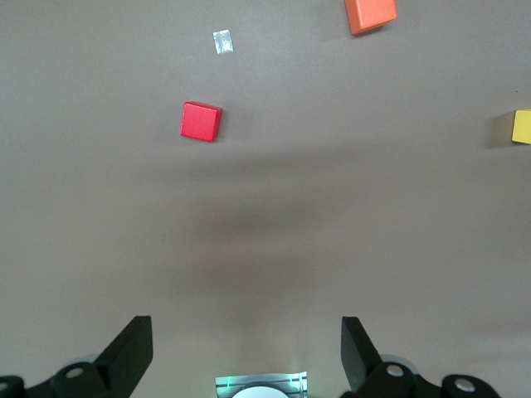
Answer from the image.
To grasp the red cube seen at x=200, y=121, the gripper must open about 53 millimetres.
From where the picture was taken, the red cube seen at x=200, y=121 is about 463 millimetres away.
